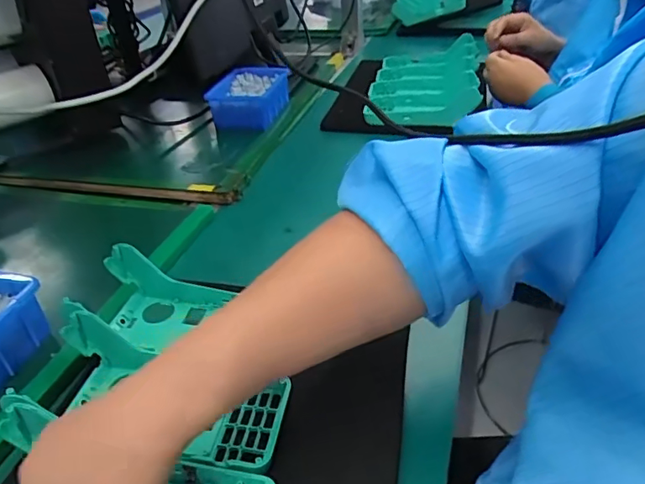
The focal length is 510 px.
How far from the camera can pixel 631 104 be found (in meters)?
0.23

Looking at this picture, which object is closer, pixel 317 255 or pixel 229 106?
pixel 317 255

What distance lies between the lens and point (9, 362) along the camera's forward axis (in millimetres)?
385

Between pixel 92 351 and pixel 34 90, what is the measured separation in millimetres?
511

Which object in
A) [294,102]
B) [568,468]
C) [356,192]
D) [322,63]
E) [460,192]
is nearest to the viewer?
[568,468]

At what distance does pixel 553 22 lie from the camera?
1519 mm

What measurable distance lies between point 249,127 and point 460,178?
0.53 metres

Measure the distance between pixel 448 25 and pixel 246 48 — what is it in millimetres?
580

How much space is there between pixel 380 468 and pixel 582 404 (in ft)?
0.42

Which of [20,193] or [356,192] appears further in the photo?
[20,193]

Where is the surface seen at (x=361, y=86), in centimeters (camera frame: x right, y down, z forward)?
(7.7, -30.5, 100.1)

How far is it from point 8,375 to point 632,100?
43.8cm

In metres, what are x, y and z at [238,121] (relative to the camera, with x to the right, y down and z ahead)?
(-0.124, -0.179, 0.755)

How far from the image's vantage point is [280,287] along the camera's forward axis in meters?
0.27

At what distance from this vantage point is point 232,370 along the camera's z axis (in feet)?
0.83

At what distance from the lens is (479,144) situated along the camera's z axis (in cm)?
28.6

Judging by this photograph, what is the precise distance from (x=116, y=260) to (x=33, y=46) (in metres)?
0.46

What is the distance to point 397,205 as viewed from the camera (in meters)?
0.28

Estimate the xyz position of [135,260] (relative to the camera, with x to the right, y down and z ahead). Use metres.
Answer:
(-0.162, 0.016, 0.442)

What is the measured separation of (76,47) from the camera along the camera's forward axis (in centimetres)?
76.0

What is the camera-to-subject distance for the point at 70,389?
15.17 inches

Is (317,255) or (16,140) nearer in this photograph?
(317,255)

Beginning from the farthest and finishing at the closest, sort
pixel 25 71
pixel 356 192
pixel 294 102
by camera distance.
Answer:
pixel 294 102
pixel 25 71
pixel 356 192
